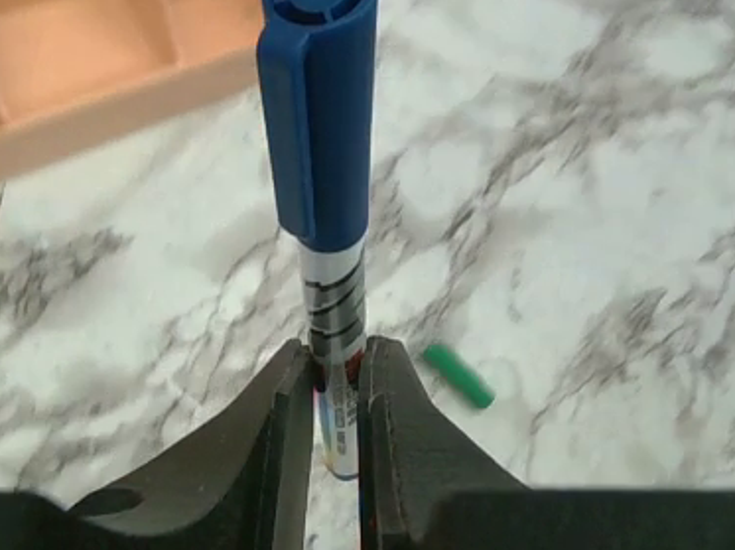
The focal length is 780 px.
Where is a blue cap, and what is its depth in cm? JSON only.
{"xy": [314, 54], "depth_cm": 7.6}
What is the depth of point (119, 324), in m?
0.333
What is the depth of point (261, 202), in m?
0.381
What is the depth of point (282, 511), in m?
0.093
